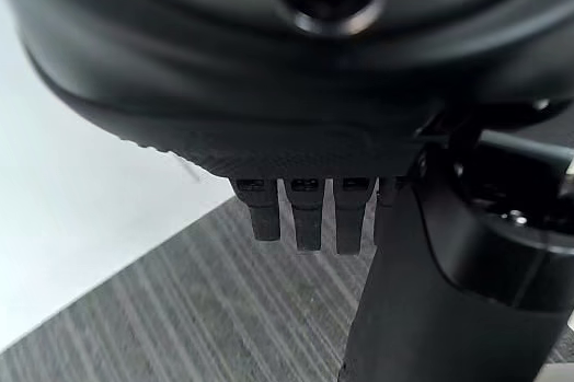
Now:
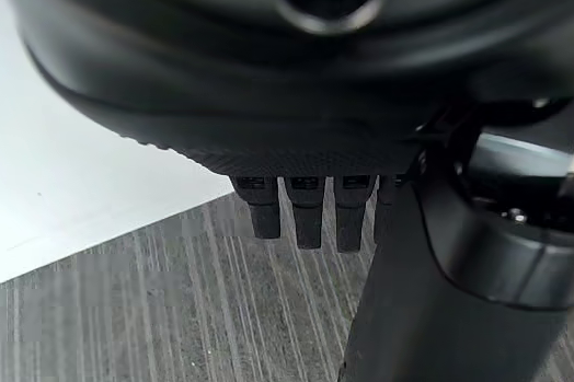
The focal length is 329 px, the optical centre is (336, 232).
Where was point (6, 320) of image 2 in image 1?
out of view
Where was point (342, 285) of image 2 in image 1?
[291, 296]
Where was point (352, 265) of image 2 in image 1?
[295, 276]
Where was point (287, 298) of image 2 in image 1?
[243, 325]
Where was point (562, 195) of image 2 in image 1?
on the gripper
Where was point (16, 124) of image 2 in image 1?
out of view
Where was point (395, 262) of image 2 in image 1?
on the gripper
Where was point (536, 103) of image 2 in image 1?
on the gripper
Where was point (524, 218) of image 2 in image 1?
on the gripper
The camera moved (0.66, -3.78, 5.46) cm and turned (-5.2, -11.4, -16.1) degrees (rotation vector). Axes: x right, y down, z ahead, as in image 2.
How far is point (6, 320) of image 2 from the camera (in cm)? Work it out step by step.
Match in image 1: out of view, so can't triangulate
Depth ~ 63.8 cm
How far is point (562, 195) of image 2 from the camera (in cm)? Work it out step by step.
Match in image 1: it moves with the camera, so can't triangulate
Depth ~ 5.7 cm
